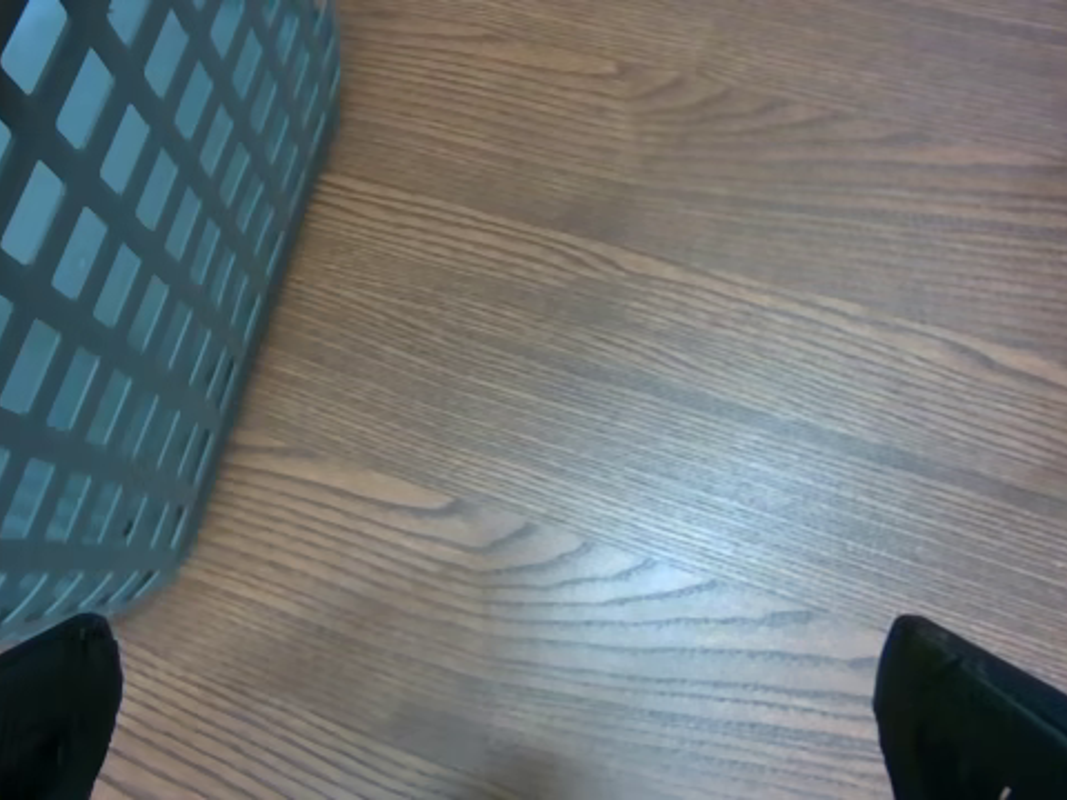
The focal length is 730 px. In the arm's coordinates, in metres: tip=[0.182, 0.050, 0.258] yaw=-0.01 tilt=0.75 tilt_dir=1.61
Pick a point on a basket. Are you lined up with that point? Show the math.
Basket: pixel (45, 154)
Going straight down, the gripper lands at: (505, 632)
Error right in the image ≈ -0.116 m
Error up in the image ≈ 0.118 m
Image right, in the arm's axes = (cos(yaw), sin(yaw)) = (cos(-0.01), sin(-0.01)) = (1.000, -0.010)
Image up, in the arm's axes = (-sin(yaw), cos(yaw)) = (0.010, 1.000)
Move = error right * image right + error up * image up = -0.116 * (1.000, -0.010) + 0.118 * (0.010, 1.000) = (-0.115, 0.119) m
Target = tip + move = (0.182, 0.050) + (-0.115, 0.119) = (0.067, 0.169) m
Length of the move = sqrt((-0.115)^2 + 0.119^2) = 0.165 m
Lined up (within 0.02 m)? 0.165 >= 0.02, so no
